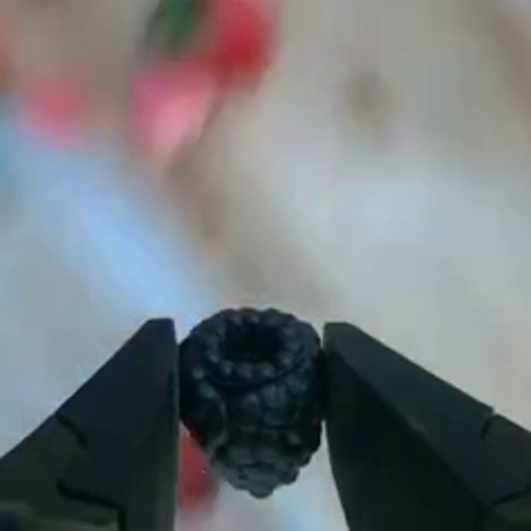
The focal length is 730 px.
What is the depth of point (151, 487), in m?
0.07
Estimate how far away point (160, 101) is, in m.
0.23
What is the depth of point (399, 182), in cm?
23.8
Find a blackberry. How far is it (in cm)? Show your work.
Position in the image: (252, 397)
Endpoints: (252, 308), (252, 496)
Size in the image = 496 - 308 = 188 px
Physical size ~ 2.6 cm
Depth = focal length * physical size / size in the image = 730 * 2.6 / 188 = 10.1 cm
